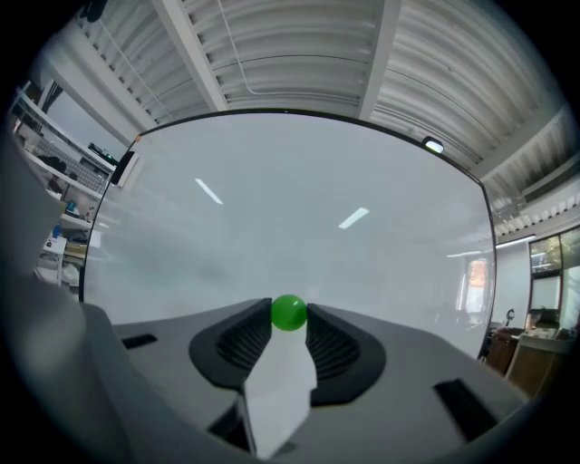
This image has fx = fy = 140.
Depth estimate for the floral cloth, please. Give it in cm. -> no floral cloth in this image
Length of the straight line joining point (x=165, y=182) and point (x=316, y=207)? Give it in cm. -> roughly 29.8 centimetres
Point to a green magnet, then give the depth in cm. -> (x=290, y=311), 9.8 centimetres
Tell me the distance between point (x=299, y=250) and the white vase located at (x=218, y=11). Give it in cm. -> not found
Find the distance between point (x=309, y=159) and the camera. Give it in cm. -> roughly 19.8 centimetres
